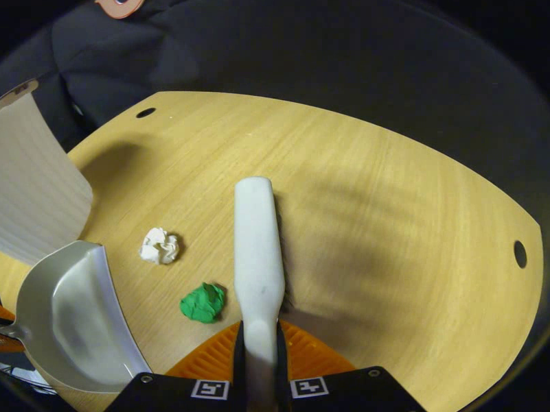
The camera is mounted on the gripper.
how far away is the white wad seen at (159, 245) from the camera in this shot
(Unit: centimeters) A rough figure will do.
19 centimeters

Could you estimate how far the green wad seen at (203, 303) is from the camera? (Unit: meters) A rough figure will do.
0.16 meters

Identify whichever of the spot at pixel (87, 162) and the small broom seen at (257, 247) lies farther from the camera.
the spot at pixel (87, 162)

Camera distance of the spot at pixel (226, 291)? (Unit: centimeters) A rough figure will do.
18 centimeters

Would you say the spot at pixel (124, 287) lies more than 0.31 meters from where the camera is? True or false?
false

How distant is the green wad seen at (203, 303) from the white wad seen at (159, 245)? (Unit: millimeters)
82 millimeters

